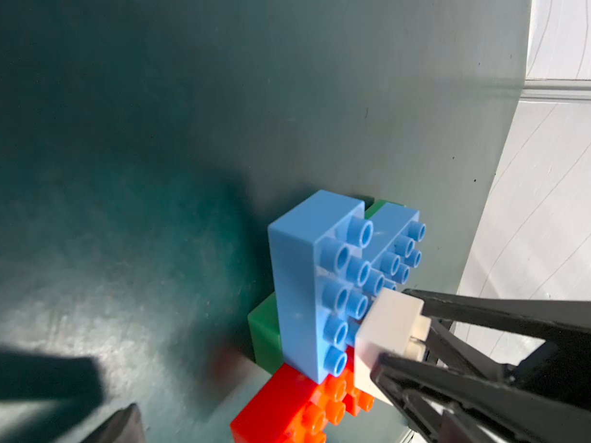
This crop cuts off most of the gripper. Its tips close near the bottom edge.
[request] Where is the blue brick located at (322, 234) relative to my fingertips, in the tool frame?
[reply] 0.01 m right; 0.05 m up; 0.03 m forward
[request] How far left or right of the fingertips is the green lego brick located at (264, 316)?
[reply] 0.01 m left
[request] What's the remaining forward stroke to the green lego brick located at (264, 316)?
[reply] Approximately 0.05 m
